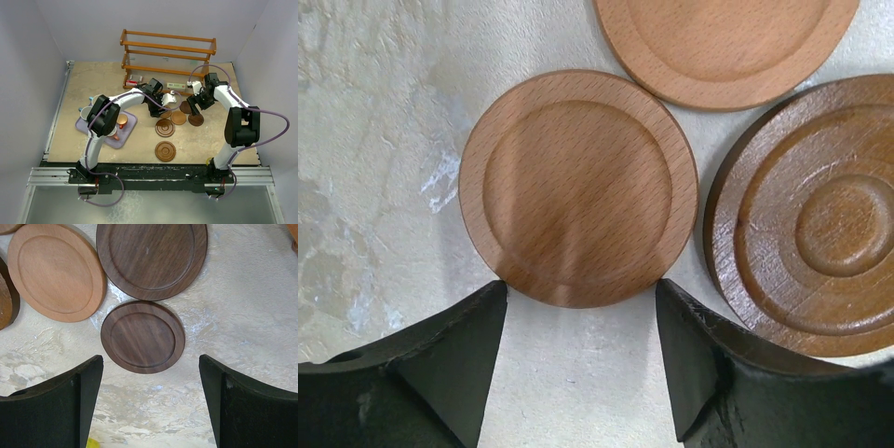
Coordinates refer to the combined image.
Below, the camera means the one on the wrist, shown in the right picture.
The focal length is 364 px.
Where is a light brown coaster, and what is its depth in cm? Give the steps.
Position in the image: (577, 187)
Edges: (525, 82), (631, 294)
Size in the image = sqrt((631 - 525)**2 + (294 - 82)**2) = 237 px
Actual size ~ 8.6 cm
Distance = focal length * actual size / size in the image = 364 * 8.6 / 237 = 13.2 cm
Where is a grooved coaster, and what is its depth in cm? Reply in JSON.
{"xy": [820, 214], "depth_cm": 13.8}
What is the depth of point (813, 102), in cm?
12.3
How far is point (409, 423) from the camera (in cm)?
7.1
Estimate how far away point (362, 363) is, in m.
0.067
